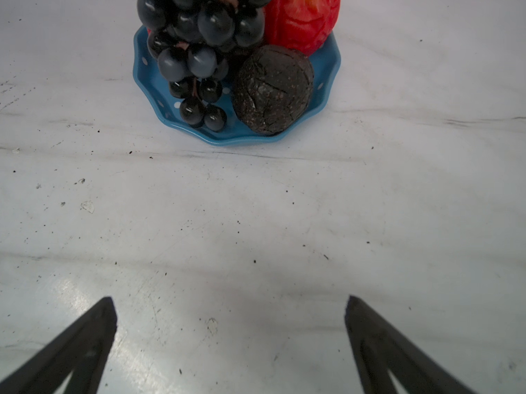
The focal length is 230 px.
Input: For the fingers to point straight at the blue fruit bowl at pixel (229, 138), how much horizontal and vertical travel is needed?
A) left 0.2cm, down 3.0cm
B) left 0.2cm, up 3.0cm
Output: B) left 0.2cm, up 3.0cm
Input: For the fingers to point straight at the blackish avocado, how much horizontal and vertical travel is needed?
A) left 2.8cm, up 7.0cm
B) right 2.8cm, down 7.0cm
C) right 2.8cm, up 7.0cm
D) left 2.8cm, down 7.0cm
Output: C) right 2.8cm, up 7.0cm
Input: Distance the end effector must still advance to draw even with the blue fruit bowl?
A) 39.3cm
B) 19.3cm
C) 13.6cm
D) 27.5cm
Output: C) 13.6cm
Input: Along the approach direction, how far must the gripper still advance to reach the blackish avocado?
A) 10.9cm
B) 17.9cm
C) 4.1cm
D) 6.7cm
Output: A) 10.9cm
